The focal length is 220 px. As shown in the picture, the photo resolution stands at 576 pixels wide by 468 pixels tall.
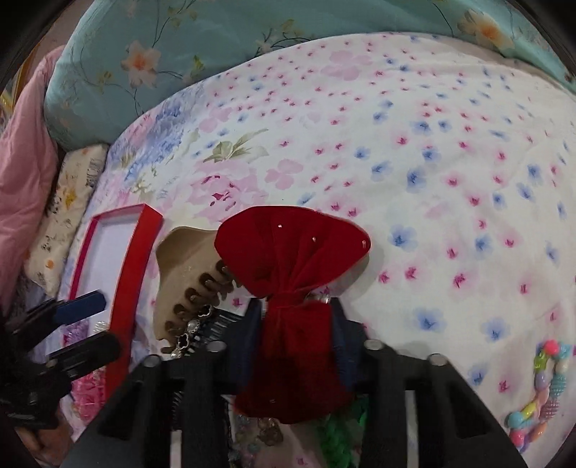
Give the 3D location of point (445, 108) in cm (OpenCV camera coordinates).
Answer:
(13.8, -12.5, 13.5)

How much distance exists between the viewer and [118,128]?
354 millimetres

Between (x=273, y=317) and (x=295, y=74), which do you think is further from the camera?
(x=295, y=74)

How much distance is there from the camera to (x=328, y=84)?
20.8 centimetres

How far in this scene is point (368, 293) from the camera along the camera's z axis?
0.115 metres

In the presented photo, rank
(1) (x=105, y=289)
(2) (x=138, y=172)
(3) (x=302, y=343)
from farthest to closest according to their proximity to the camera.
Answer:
(2) (x=138, y=172) > (1) (x=105, y=289) > (3) (x=302, y=343)

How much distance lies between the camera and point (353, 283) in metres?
0.122

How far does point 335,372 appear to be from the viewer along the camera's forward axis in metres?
0.086

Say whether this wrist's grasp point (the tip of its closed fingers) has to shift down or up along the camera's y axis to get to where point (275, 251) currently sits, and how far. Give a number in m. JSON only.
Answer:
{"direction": "up", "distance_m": 0.034}

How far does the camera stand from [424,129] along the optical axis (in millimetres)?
137

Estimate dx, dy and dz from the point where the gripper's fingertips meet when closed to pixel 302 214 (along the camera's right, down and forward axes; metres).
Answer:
(0.005, -0.056, 0.005)

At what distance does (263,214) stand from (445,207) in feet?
0.380

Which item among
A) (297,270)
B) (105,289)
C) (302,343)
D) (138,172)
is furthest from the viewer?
(138,172)

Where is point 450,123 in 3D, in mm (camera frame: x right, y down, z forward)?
(131, -102, 127)

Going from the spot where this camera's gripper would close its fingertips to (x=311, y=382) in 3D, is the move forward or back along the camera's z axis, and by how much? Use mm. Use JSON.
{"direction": "back", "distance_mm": 43}

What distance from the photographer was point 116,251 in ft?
0.754

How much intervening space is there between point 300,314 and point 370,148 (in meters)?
0.135

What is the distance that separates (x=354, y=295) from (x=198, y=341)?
4.10 inches

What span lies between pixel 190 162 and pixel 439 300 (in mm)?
278

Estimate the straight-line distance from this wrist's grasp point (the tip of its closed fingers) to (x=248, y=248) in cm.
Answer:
4.5

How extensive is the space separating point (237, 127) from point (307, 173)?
127mm

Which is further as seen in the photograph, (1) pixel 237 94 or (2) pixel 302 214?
(1) pixel 237 94

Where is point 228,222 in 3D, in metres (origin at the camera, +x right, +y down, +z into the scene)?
(-0.043, -0.016, 0.142)

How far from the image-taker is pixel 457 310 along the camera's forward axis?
8.7cm

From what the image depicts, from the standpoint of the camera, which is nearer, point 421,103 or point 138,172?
point 421,103

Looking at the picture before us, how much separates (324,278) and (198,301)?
3.38 inches

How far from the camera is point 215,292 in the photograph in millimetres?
144
